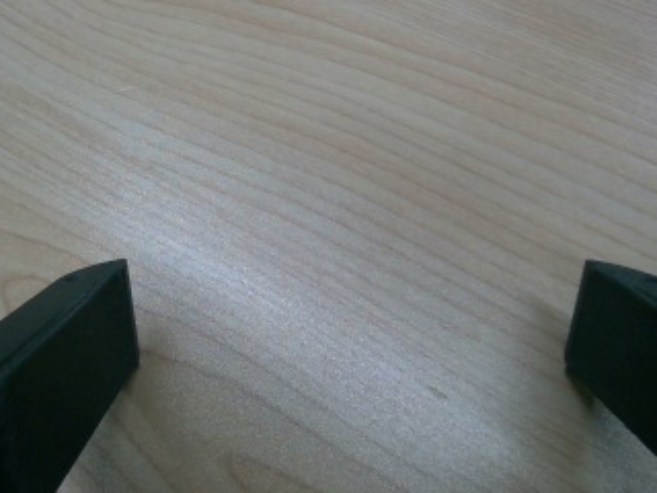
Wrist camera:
distance from camera to the spot at column 276, row 418 in centimeters?
Close to 9.0 centimeters.
How far from the camera would you say the spot at column 456, row 68 is in centimeters?
The depth is 13.6 centimeters.
The spot at column 590, row 276 closer than the spot at column 257, row 278? Return a boolean.
true
If you measured from the camera, would the spot at column 364, row 436 or the spot at column 306, row 161 be closer?
That's the spot at column 364, row 436.
What distance separates the spot at column 612, row 105 from the camera in centimeters?
13.1 centimeters or so.
Let me check the distance from the spot at column 612, row 105 to the spot at column 364, row 436. Measure in centimeters.
Looks like 11.6 centimeters.
In the actual world, the spot at column 257, row 278 is how far from the spot at column 306, row 161 in centimeters?
That's roughly 3.6 centimeters.
